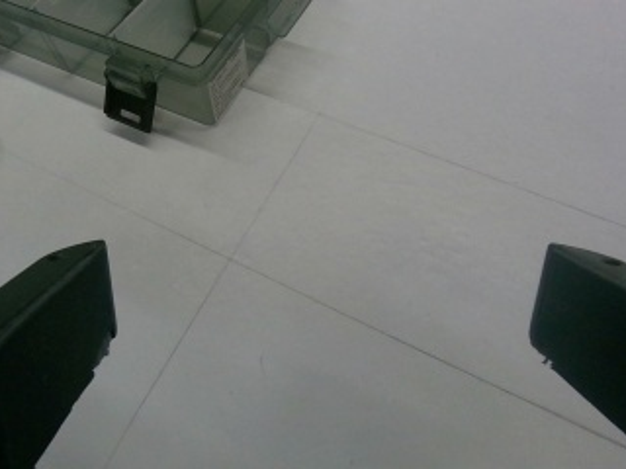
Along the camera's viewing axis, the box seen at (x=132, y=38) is 199 millimeters out.
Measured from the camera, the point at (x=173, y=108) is 214 millimeters away.
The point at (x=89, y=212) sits 194 millimeters from the camera.
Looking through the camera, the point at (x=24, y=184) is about 200 millimeters away.
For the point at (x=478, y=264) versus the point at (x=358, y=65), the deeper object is the point at (x=358, y=65).
